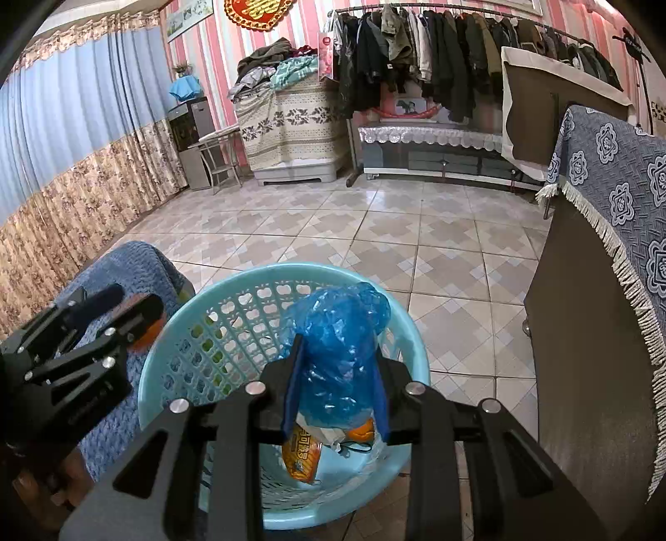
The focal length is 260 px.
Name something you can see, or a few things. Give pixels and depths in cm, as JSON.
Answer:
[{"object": "crumpled blue plastic bag", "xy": [337, 345], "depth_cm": 11.0}]

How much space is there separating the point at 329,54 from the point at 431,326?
65.19 inches

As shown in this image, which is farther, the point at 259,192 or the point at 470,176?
the point at 259,192

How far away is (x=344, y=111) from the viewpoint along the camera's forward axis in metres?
1.399

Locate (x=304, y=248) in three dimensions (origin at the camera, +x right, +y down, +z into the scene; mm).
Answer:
(-140, -120, 1222)

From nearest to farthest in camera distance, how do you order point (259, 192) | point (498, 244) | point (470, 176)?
point (498, 244) → point (470, 176) → point (259, 192)

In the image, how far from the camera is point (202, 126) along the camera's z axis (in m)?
2.117

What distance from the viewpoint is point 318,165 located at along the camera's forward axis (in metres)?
1.808

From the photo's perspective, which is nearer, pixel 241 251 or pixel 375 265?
pixel 375 265

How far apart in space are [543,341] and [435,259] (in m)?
0.591

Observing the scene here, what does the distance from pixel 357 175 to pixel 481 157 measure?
0.954 m

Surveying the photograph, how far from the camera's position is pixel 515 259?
946mm

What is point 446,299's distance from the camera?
2.799 feet

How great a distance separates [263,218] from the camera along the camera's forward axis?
1558 mm

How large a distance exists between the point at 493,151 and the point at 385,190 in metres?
0.849

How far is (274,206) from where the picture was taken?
1686mm

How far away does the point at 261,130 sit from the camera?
1.707m

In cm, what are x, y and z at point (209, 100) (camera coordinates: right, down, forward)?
(-134.4, -186.6, 207.4)
